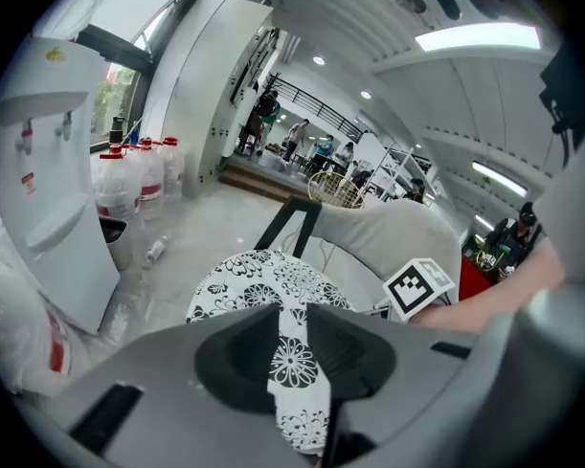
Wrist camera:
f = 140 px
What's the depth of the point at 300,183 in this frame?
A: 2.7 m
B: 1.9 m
A

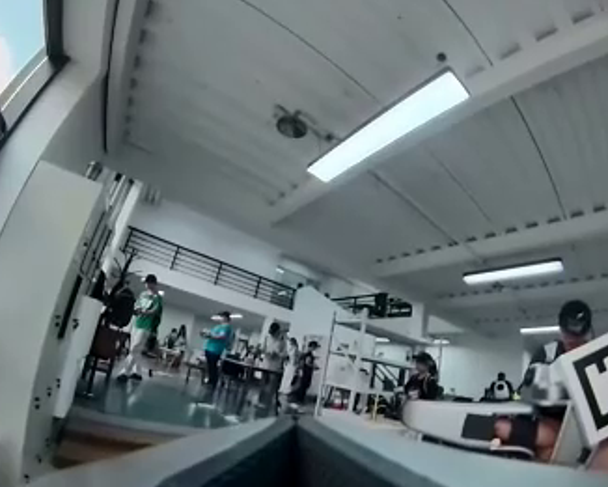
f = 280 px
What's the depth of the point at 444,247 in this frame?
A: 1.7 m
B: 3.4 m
B

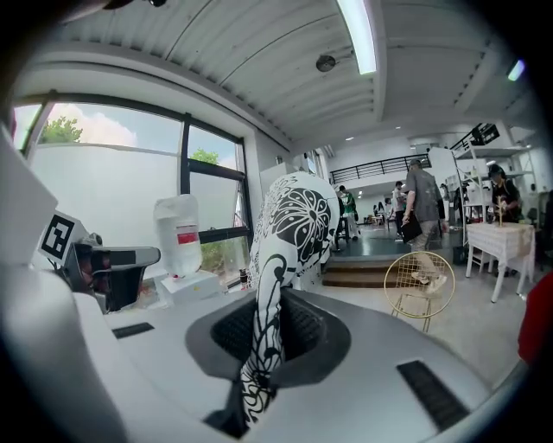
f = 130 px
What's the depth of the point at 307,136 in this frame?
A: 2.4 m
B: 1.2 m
A

